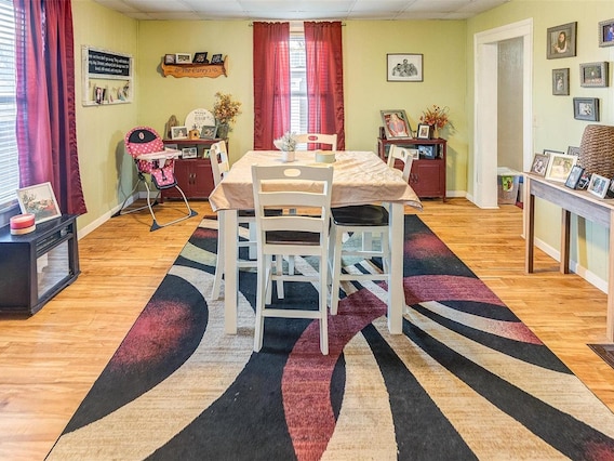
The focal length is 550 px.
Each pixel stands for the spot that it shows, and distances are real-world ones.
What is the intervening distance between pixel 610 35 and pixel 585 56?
0.41 m

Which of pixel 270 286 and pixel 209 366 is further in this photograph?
pixel 270 286

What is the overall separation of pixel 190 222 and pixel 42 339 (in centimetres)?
287

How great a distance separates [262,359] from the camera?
2729 mm

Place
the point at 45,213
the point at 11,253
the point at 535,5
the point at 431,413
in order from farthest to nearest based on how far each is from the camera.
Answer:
the point at 535,5 > the point at 45,213 > the point at 11,253 > the point at 431,413

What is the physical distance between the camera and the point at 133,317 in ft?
10.7

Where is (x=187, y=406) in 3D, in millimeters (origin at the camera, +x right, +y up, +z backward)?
(-502, -739, -2303)

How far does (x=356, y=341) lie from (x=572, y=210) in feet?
5.12

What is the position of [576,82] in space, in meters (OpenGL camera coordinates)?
(1.99, 1.09, -4.05)

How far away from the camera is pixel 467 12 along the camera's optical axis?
637cm

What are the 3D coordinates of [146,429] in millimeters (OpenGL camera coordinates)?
(-629, -777, -2143)

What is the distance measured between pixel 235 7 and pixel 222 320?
13.3ft

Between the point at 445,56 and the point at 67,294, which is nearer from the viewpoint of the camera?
the point at 67,294

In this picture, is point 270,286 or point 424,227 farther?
point 424,227

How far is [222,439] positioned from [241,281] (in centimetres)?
188

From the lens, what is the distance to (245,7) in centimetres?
599

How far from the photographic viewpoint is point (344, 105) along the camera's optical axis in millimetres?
7039

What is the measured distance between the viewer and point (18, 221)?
3.37 metres

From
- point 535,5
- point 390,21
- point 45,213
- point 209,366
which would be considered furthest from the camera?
point 390,21

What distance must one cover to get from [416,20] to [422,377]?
551cm

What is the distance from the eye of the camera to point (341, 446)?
80.2 inches

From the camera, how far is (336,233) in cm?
317

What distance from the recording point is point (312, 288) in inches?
147
